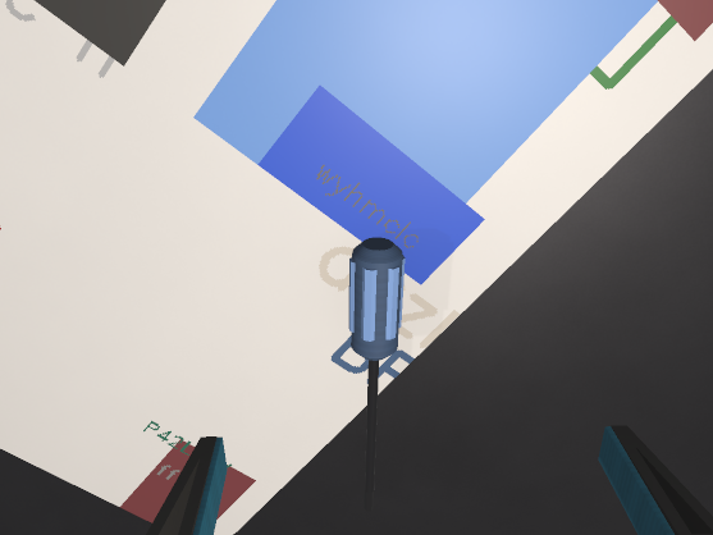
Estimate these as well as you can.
how far between the spot at pixel [197, 389] and the screwdriver at [374, 325]

7.4 cm

camera to the spot at pixel [612, 330] distance pls

21.7 cm

which is deeper the screwdriver at [374, 325] or the spot at pixel [663, 376]

the spot at pixel [663, 376]

Looking at this photo, is the spot at pixel [193, 131] or the spot at pixel [197, 389] farther from where the picture was taken?

the spot at pixel [197, 389]

Find the depth of the spot at pixel [704, 136].

18.6 cm

Tell me the distance from the viewpoint to the spot at pixel [565, 87].

17.6 cm

Check: the spot at pixel [659, 161] nearer than 30 cm to camera?

yes

